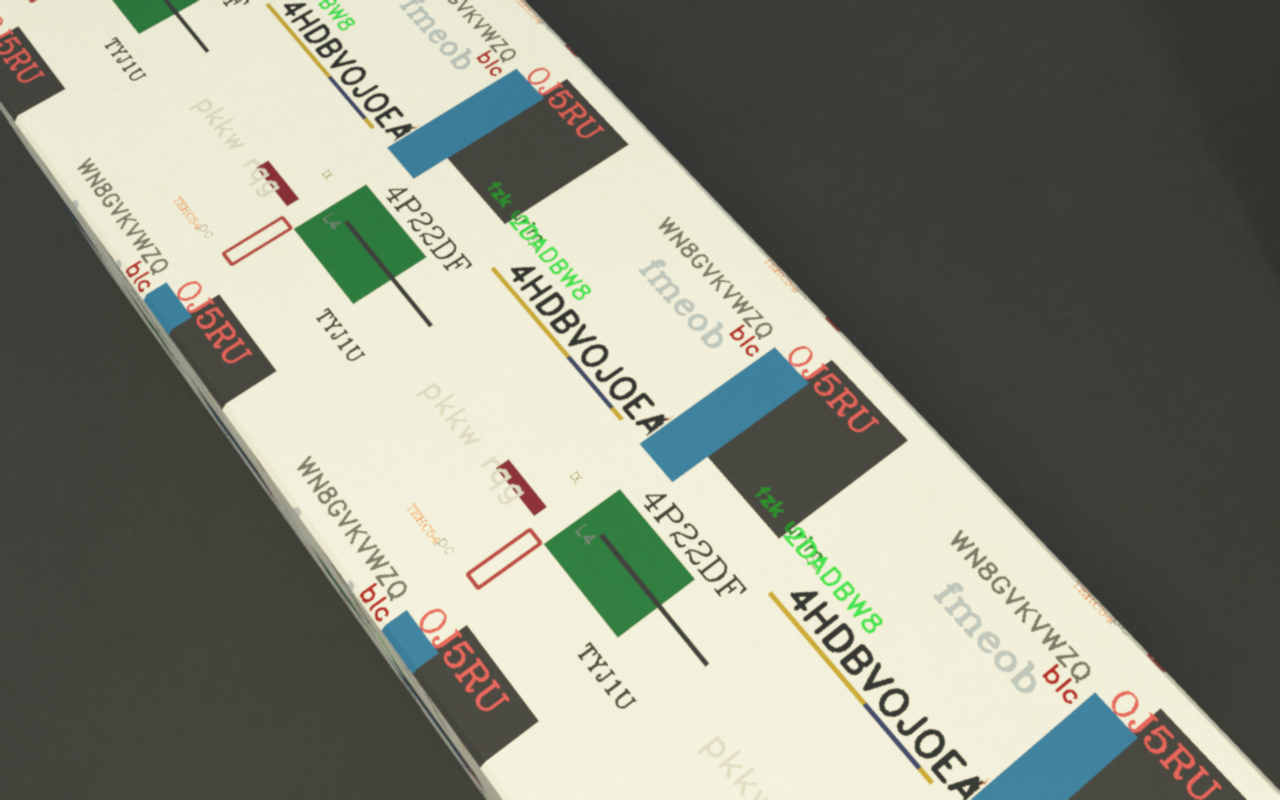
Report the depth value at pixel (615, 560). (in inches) The camera sees pixel (615, 560) at a depth of 6.9 inches.
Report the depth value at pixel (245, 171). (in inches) The camera sees pixel (245, 171) at a depth of 7.9 inches.
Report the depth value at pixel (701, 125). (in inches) The camera sees pixel (701, 125) at a depth of 11.5 inches.
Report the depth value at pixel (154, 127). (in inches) The camera sees pixel (154, 127) at a depth of 8.0 inches.
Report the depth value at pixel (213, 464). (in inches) The camera sees pixel (213, 464) at a depth of 10.3 inches.
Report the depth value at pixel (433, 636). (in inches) The camera sees pixel (433, 636) at a depth of 6.7 inches.
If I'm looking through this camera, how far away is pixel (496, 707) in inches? The distance between the lens and pixel (496, 707) is 6.6 inches.
